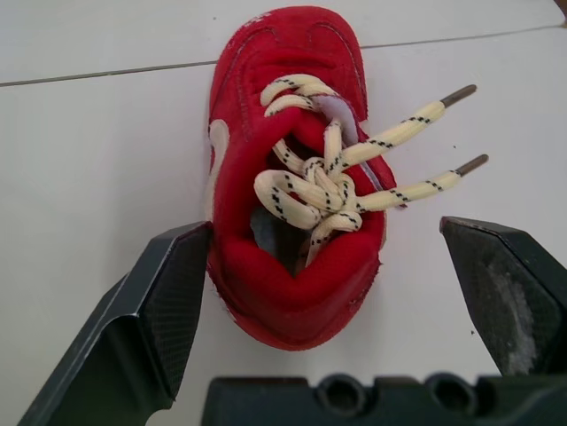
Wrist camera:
Which of the two, the surface at 313,122 or the surface at 174,184, is further from the camera?

surface at 174,184

Find the depth of the surface at 389,357. Give it in metres. Number only.

0.121

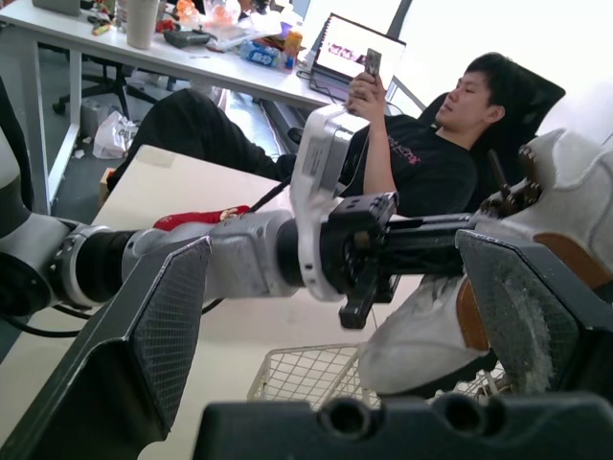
Which of the two, the surface at 116,370 or the surface at 286,38, is further from the camera?

surface at 286,38

Find the depth of the surface at 313,287. Give it in metres. Number only.

0.223

